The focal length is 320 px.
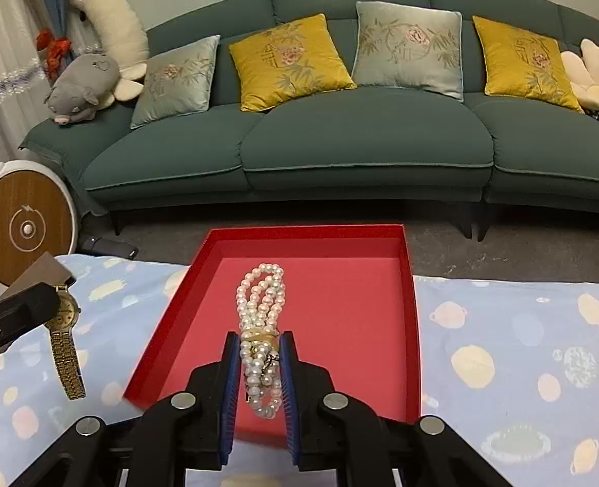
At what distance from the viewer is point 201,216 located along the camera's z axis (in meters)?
1.276

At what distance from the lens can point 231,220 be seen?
1.210 meters

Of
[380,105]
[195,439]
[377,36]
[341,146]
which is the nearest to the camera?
[195,439]

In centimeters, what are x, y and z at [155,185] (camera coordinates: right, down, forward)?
(-46.7, -19.5, 94.5)

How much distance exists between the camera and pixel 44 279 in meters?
0.422

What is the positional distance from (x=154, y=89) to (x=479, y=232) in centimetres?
138.2

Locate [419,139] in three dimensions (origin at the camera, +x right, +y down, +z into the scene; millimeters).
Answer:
(310, -263, 736)

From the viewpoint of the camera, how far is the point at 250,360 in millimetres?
117

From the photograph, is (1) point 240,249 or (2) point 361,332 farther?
(1) point 240,249

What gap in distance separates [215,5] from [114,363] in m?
1.558

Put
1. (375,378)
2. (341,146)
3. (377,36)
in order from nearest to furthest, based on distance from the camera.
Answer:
(375,378)
(341,146)
(377,36)

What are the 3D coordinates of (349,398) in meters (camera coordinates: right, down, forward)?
(0.015, 0.042, 0.079)

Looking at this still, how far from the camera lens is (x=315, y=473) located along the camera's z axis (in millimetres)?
198

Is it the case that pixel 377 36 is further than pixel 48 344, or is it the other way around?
pixel 377 36

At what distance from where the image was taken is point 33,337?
0.334 metres

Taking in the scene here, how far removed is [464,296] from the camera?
0.311 metres

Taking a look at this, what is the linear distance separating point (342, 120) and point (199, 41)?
2.706ft

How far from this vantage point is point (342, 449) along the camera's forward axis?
0.205 ft

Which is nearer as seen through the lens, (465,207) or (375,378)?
(375,378)

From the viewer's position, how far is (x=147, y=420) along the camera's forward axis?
0.206 ft

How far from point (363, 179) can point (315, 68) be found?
51.1 centimetres

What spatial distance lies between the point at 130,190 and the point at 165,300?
2.574 feet

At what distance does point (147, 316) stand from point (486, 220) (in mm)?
968
